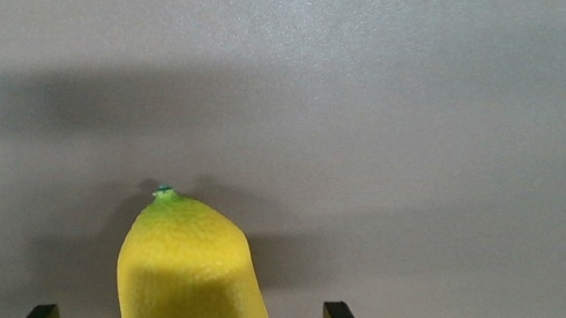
Estimate the camera's range to the lemon. Round it.
Approximately 17 cm
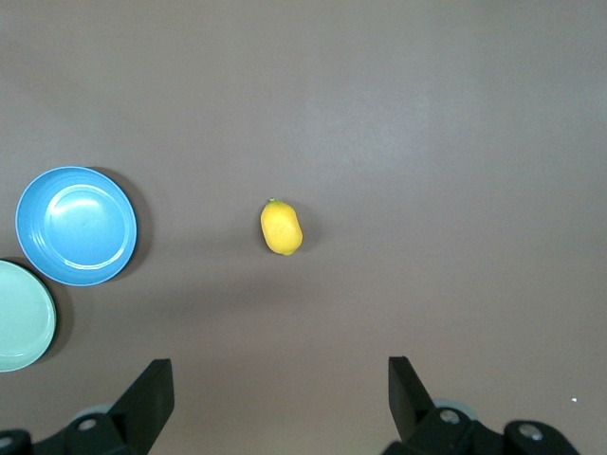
Estimate the camera's range to the lemon. Round it.
Approximately 56 cm
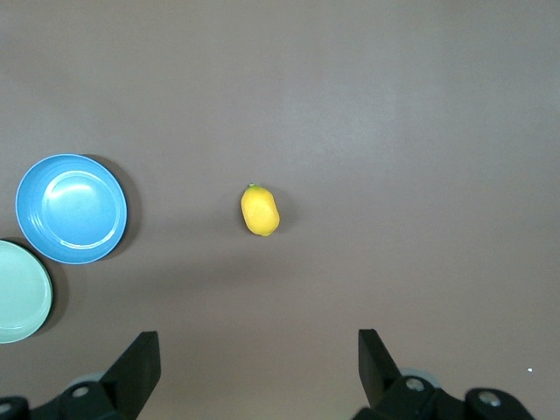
Estimate the camera's range to the lemon. Round it.
Approximately 56 cm
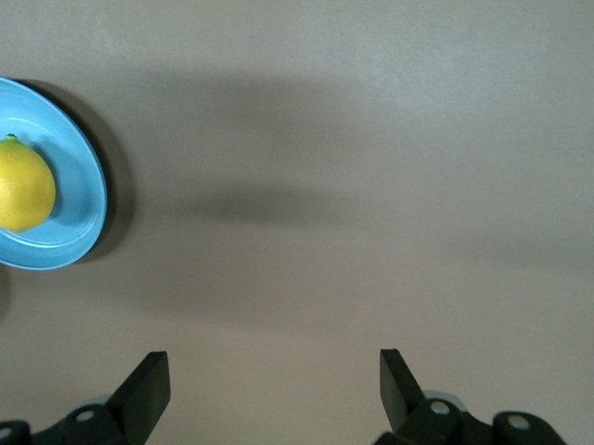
Estimate the camera's range to the lemon. Round it.
Approximately 33 cm
